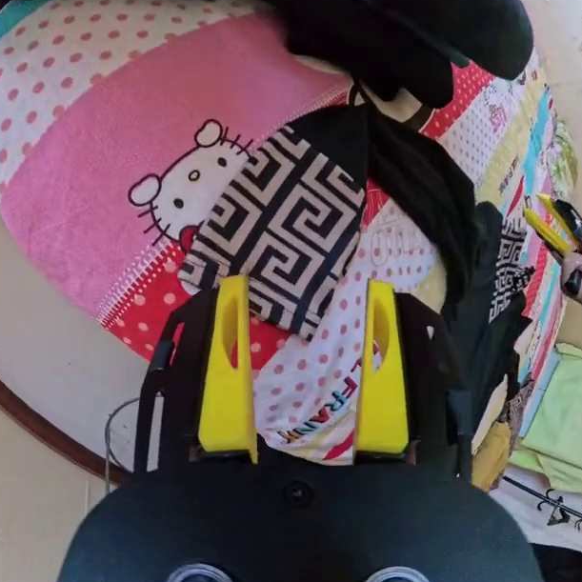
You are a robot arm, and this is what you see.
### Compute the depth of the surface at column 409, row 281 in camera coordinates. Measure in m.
0.244 metres

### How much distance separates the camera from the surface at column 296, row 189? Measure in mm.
160 millimetres

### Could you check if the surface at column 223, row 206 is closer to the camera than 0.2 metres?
yes

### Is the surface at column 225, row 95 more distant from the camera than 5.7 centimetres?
yes

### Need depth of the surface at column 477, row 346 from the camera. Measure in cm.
36.9 centimetres

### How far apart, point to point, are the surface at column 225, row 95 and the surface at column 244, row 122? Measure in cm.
2.2 centimetres

